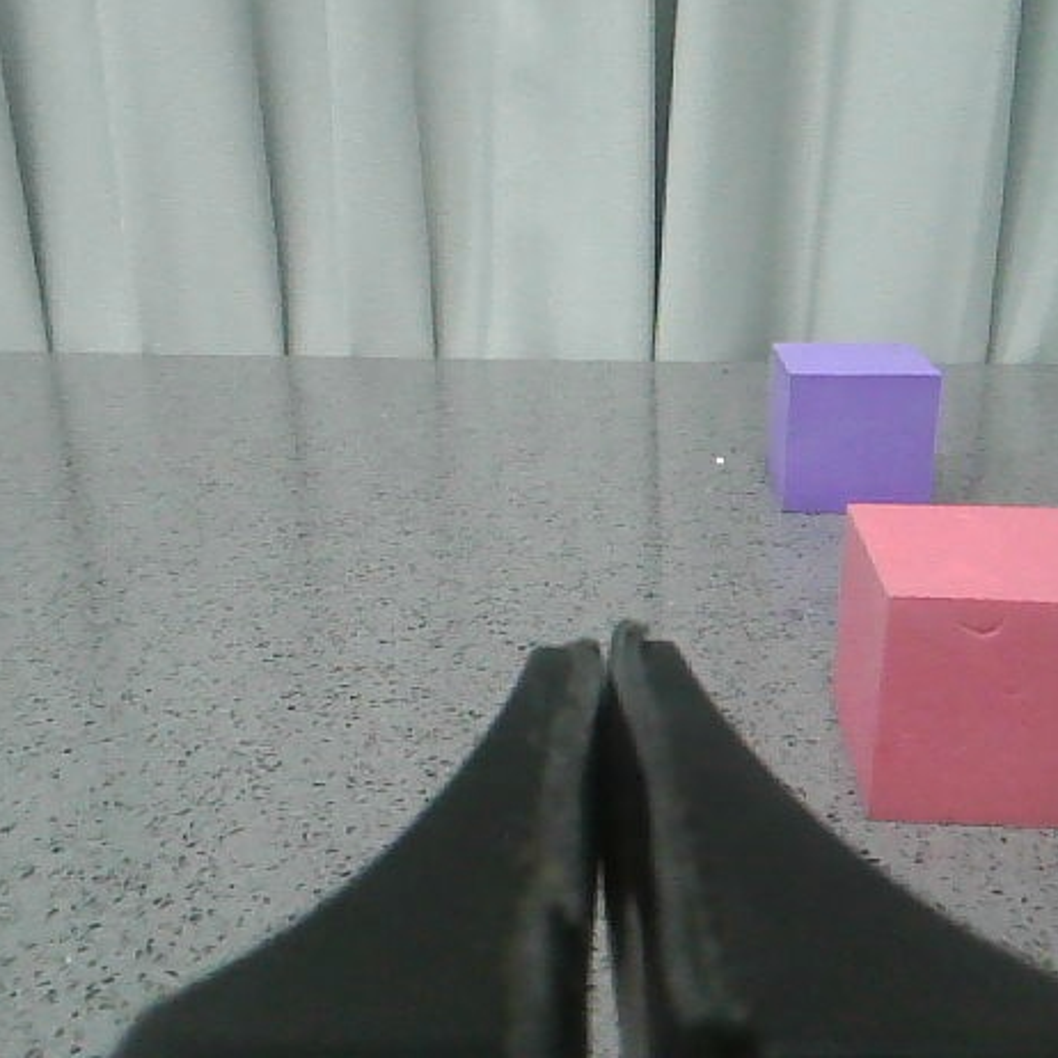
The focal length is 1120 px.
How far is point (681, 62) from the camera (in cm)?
67.1
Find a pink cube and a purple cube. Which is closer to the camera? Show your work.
Pink cube: pixel (995, 628), depth ≈ 25.5 cm
Purple cube: pixel (853, 406), depth ≈ 45.4 cm
Compare the depths: 25.5 < 45.4
Closer: pink cube
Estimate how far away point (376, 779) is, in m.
0.289
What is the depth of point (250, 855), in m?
0.261
